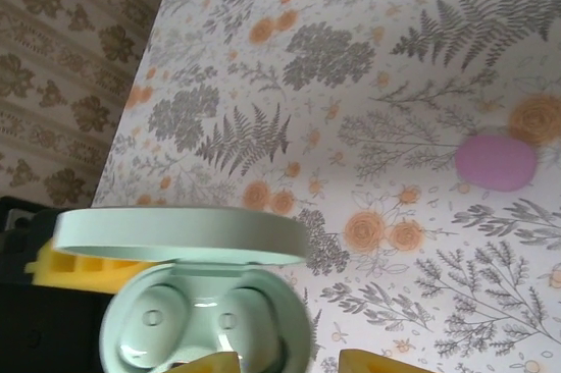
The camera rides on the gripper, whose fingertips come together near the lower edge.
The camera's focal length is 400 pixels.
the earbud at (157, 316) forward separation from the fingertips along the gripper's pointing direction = 1.2 cm
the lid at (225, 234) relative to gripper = left: 1.2 cm; up: 3.7 cm; back: 0.2 cm
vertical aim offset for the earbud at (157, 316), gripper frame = up: 0.6 cm
